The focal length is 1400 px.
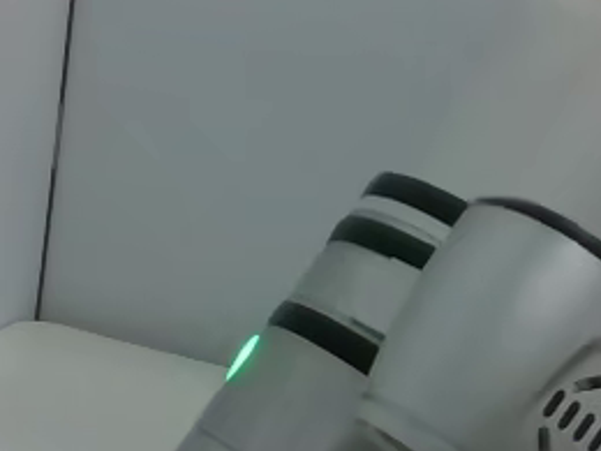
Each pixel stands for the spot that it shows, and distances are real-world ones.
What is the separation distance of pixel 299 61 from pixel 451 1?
3.99 inches

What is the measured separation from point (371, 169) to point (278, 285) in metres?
0.099

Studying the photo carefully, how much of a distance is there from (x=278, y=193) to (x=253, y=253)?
44 millimetres

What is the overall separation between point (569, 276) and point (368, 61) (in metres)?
0.645

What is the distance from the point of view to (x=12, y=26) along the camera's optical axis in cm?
85.7

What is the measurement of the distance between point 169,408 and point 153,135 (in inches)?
7.69

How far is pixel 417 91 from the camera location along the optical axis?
2.957ft

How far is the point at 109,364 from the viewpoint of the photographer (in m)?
0.905

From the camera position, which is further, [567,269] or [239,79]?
[239,79]

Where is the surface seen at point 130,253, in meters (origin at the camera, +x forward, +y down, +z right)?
(0.958, 0.019, -0.116)

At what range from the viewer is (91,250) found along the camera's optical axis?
96.4 centimetres

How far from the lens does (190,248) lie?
94.8 cm

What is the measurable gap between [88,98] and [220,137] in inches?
3.66

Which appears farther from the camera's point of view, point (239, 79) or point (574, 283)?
point (239, 79)

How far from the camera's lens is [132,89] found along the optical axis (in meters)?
0.936

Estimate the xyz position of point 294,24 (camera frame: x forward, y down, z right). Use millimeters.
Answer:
(909, -126, -4)

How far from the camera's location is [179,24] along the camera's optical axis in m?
0.923

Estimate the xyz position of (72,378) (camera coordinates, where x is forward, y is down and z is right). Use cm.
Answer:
(86.7, 9.5, -14.2)

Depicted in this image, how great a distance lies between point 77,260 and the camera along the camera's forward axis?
0.967 meters

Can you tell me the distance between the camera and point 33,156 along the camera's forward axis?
3.038 feet
